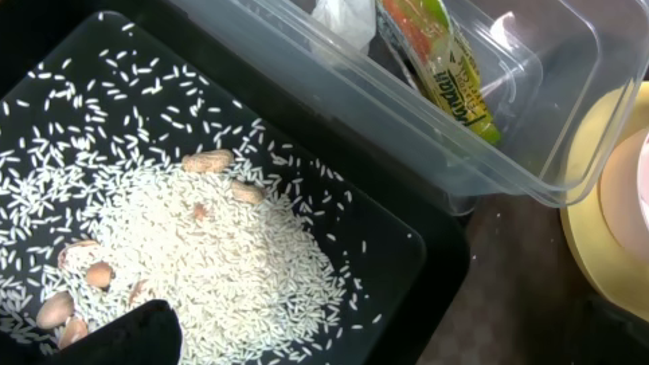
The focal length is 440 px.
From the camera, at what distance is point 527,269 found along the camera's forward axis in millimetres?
286

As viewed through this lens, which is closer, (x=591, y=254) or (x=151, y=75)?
(x=151, y=75)

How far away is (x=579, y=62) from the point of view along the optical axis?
0.25m

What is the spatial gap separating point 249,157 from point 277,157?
0.054 feet

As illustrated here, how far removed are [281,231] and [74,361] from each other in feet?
0.61

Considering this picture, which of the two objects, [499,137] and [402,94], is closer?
[402,94]

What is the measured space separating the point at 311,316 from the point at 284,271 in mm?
30

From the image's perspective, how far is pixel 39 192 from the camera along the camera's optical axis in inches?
9.45

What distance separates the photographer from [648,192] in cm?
28.2

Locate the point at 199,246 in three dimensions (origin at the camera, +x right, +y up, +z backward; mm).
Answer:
(-68, -35, -249)

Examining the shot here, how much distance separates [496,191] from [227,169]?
15.1cm

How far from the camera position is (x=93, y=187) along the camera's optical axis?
0.802 ft

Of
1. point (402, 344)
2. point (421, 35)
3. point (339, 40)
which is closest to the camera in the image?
point (339, 40)

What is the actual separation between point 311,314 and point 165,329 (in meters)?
0.17

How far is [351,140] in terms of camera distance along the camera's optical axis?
249 mm

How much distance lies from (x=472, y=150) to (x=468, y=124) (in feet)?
0.32

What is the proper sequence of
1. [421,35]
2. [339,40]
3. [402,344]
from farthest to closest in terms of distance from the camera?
[421,35] → [402,344] → [339,40]

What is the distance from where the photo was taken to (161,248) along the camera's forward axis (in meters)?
0.24

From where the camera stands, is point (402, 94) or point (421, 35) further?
point (421, 35)

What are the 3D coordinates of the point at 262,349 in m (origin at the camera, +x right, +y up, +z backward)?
(-0.033, -0.092, -0.248)

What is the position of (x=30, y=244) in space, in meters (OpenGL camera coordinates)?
(-0.148, -0.031, -0.236)

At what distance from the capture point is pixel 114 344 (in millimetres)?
81

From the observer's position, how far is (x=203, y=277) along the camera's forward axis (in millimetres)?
247
